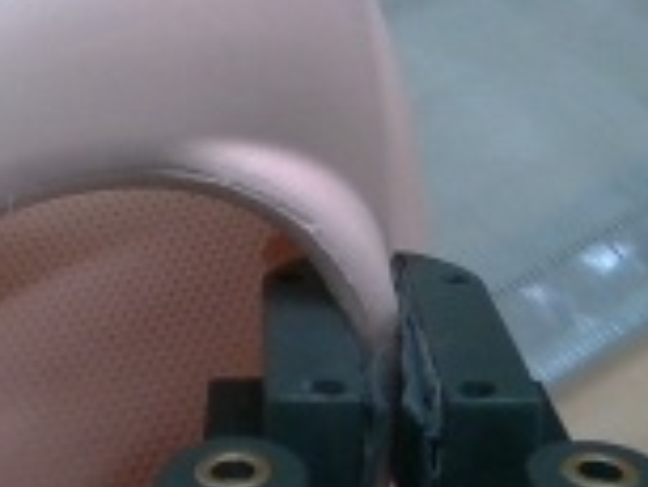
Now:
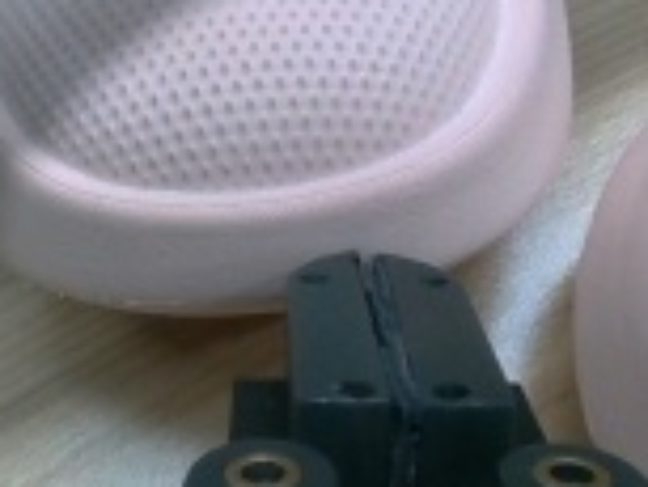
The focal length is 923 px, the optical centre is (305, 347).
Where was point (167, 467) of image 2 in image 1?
out of view
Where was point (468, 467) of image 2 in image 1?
on the gripper
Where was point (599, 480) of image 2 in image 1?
on the gripper
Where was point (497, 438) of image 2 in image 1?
on the gripper
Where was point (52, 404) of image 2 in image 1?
out of view
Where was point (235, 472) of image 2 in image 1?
on the gripper
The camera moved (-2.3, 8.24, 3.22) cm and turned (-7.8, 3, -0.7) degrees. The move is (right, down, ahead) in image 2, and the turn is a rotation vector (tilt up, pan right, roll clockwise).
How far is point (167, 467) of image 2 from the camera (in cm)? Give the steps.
Same point in image 1: out of view, so can't triangulate
Depth by eye ≈ 13.3 cm
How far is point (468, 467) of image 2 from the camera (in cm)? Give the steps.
Same point in image 1: it moves with the camera, so can't triangulate
Depth by eye ≈ 8.0 cm
